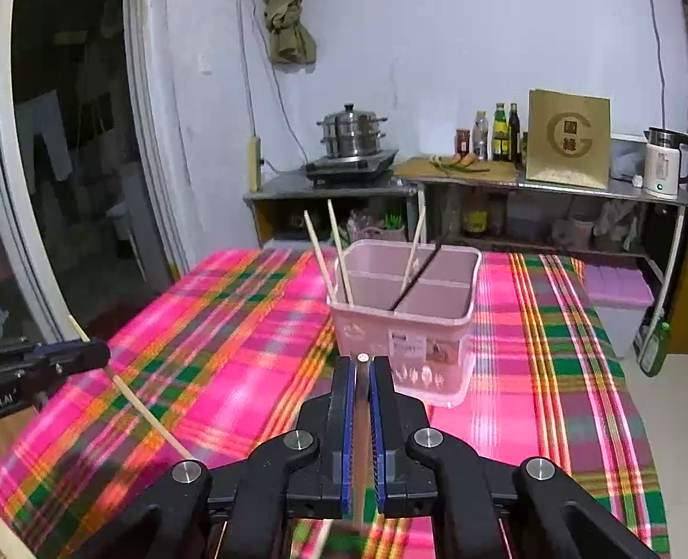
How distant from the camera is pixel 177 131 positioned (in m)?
1.135

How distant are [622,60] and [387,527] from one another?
70.17 inches

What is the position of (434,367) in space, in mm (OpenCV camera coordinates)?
(90, 88, 344)

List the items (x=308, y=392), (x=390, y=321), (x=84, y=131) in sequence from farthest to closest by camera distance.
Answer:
(x=84, y=131) → (x=308, y=392) → (x=390, y=321)

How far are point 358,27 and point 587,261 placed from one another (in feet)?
4.896

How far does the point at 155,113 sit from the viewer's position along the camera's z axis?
3.551 ft

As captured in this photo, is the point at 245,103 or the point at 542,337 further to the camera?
the point at 245,103

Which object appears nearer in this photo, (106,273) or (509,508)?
(509,508)

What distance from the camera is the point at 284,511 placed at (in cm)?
6.0

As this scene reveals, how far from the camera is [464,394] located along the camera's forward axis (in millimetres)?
363

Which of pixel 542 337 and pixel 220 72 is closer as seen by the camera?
pixel 542 337

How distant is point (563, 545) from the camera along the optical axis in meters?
0.043

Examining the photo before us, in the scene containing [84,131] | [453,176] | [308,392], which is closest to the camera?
[308,392]

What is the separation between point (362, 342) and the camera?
0.371 meters

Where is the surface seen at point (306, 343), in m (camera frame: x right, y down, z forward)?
(-0.052, 0.088, 0.488)

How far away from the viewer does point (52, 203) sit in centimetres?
220.5

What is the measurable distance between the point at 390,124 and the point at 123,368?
1512 millimetres

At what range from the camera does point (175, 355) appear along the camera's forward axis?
0.492 meters

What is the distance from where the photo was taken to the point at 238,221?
147.5 centimetres

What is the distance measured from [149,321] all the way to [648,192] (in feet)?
4.828

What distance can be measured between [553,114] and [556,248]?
0.645 m

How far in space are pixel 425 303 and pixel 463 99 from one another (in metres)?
1.385

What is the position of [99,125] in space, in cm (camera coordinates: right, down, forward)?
(-205.4, -127.1, 228.3)
